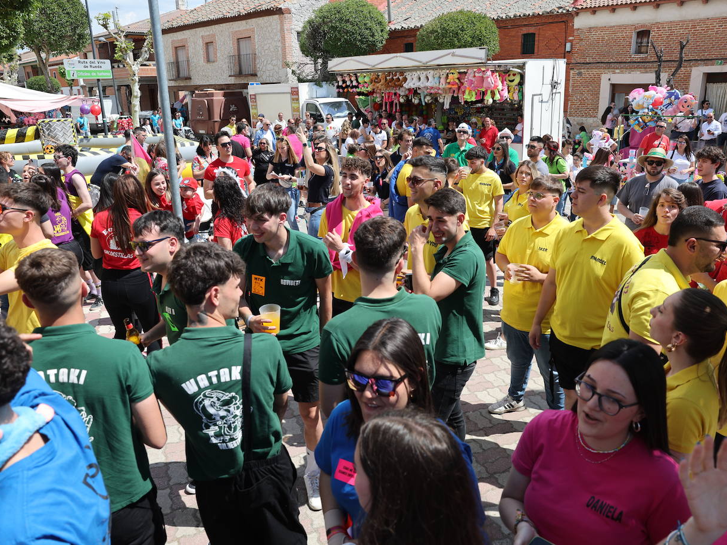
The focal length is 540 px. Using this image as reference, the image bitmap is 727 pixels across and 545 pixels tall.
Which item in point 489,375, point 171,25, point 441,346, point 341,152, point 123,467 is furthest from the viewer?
point 171,25

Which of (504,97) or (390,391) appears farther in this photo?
(504,97)

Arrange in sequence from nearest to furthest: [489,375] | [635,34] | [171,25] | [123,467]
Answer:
[123,467], [489,375], [635,34], [171,25]

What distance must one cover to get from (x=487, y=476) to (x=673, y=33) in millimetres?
20961

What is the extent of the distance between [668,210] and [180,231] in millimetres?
3611

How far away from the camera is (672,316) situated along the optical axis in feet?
7.33

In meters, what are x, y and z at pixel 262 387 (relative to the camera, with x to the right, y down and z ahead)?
(-0.45, 0.51, 2.43)

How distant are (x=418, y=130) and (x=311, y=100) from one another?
23.1 ft

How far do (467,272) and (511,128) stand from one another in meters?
16.9

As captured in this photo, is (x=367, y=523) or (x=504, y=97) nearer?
(x=367, y=523)

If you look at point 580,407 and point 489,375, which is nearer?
point 580,407

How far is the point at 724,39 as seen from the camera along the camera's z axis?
18.0 m

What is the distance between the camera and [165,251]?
354 centimetres

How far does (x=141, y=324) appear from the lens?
4828 millimetres

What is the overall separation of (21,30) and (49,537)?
82.4ft

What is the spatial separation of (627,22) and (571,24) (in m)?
2.71

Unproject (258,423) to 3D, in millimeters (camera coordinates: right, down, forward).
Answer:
(-475, 686, 2468)

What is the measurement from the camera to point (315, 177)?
756cm

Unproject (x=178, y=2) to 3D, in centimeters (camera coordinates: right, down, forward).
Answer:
(-1797, -2628, 5297)

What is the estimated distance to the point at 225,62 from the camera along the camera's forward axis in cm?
3552

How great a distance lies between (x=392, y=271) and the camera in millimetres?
2632

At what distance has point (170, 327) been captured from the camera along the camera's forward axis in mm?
3266

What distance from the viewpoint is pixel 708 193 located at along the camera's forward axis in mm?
5683
